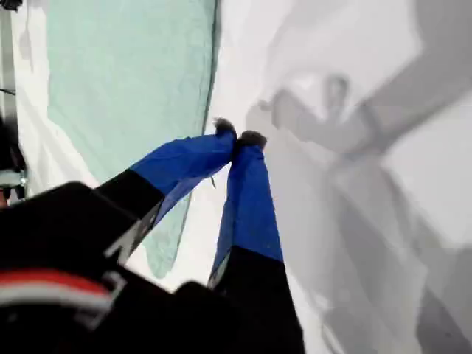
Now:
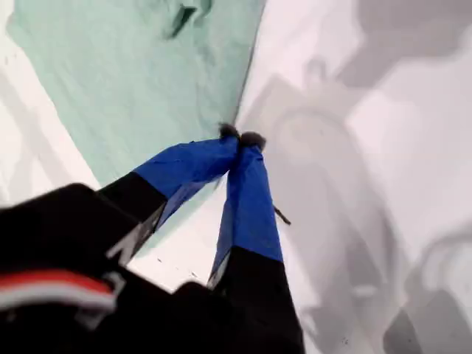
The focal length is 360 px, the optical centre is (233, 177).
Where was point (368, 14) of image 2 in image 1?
out of view
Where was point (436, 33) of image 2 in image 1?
out of view
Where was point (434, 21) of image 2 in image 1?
out of view
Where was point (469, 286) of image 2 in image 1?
out of view
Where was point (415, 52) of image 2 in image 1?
out of view
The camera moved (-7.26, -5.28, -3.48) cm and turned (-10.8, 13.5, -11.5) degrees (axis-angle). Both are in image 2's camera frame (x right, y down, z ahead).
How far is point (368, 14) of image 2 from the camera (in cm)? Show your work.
Same point in image 1: out of view, so can't triangulate
Depth ~ 20.8 cm
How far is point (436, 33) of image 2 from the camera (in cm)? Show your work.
Same point in image 1: out of view, so can't triangulate
Depth ~ 19.0 cm
